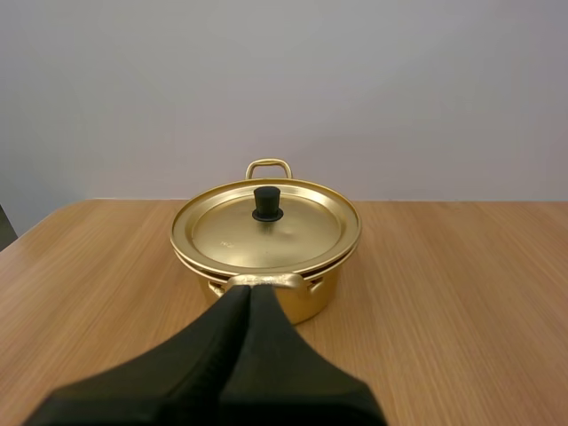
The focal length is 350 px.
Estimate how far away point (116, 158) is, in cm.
47.7
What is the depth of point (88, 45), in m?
0.40
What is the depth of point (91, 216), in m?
0.46
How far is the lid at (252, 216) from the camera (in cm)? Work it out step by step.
Actual size ≈ 15.8 cm
Edge pixels: (174, 220), (356, 213)
Apparent size = √((356 - 174)² + (220 - 213)²) = 182 px
Distance = focal length · actual size / apparent size = 350 · 15.8 / 182 = 30.4 cm
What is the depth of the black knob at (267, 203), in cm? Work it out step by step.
Actual size ≈ 3.0 cm
Edge pixels: (267, 186), (267, 221)
Apparent size = 221 - 186 = 35 px
Distance = focal length · actual size / apparent size = 350 · 3.0 / 35 = 30.0 cm
